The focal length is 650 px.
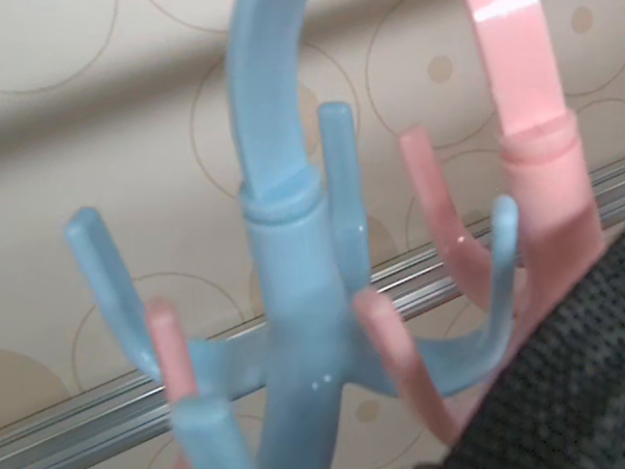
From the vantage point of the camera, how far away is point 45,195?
414 mm

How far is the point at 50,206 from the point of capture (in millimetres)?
417

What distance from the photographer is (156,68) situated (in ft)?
1.290

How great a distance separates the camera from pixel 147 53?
15.34 inches

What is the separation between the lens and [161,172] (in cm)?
41.9

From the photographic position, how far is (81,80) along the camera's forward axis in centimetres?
39.1
